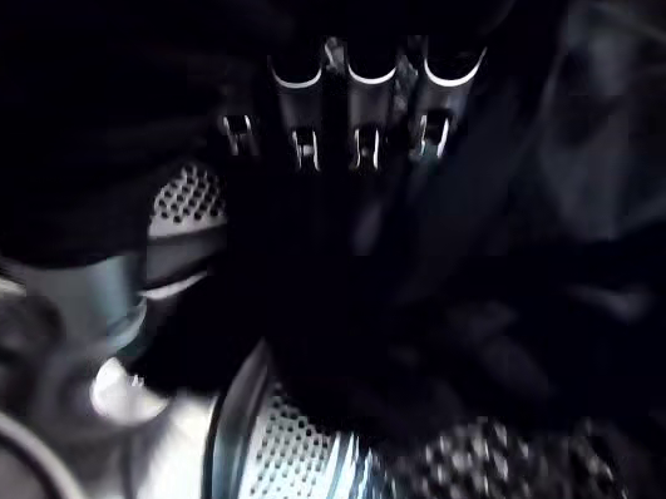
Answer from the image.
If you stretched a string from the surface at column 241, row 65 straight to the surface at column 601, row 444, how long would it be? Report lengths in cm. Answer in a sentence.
The direct distance between the surface at column 241, row 65 and the surface at column 601, row 444 works out to 8.7 cm.
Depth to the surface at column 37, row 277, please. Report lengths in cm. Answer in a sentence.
Relative to the camera, the surface at column 37, row 277 sits at a depth of 6.0 cm.
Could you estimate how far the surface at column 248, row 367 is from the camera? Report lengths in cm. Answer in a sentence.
The surface at column 248, row 367 has a depth from the camera of 8.6 cm.
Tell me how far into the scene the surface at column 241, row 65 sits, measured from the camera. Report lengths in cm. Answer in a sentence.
The camera is separated from the surface at column 241, row 65 by 6.4 cm.
